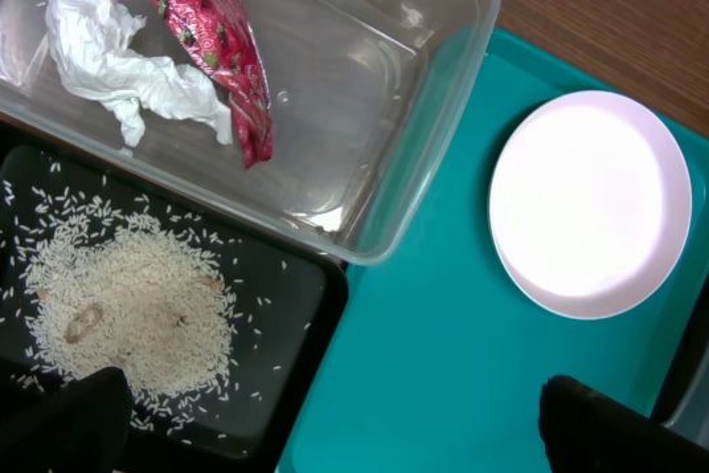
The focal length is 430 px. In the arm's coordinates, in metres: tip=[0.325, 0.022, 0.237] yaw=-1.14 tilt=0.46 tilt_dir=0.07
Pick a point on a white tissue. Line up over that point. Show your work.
White tissue: at (119, 78)
Spot straight below the gripper: (283, 273)
Error right in the image ≈ -0.107 m
Error up in the image ≈ 0.128 m
Image right, in the arm's axes = (cos(yaw), sin(yaw)) = (cos(-1.14), sin(-1.14)) = (0.418, -0.909)
Image up, in the arm's axes = (-sin(yaw), cos(yaw)) = (0.909, 0.418)
Move = error right * image right + error up * image up = -0.107 * (0.418, -0.909) + 0.128 * (0.909, 0.418) = (0.072, 0.151) m
Target = tip + move = (0.325, 0.022) + (0.072, 0.151) = (0.397, 0.173) m
Distance to move = sqrt(0.072^2 + 0.151^2) = 0.167 m
Already lined up (within 0.02 m)? 0.167 >= 0.02, so no
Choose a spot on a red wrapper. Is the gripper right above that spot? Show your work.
Red wrapper: at (208, 25)
Spot straight below the gripper: (283, 273)
Error right in the image ≈ -0.053 m
Error up in the image ≈ 0.169 m
Image right, in the arm's axes = (cos(yaw), sin(yaw)) = (cos(-1.14), sin(-1.14)) = (0.418, -0.909)
Image up, in the arm's axes = (-sin(yaw), cos(yaw)) = (0.909, 0.418)
Move = error right * image right + error up * image up = -0.053 * (0.418, -0.909) + 0.169 * (0.909, 0.418) = (0.131, 0.119) m
Target = tip + move = (0.325, 0.022) + (0.131, 0.119) = (0.456, 0.141) m
Distance to move = sqrt(0.131^2 + 0.119^2) = 0.177 m
Lined up (within 0.02 m)? 0.177 >= 0.02, so no
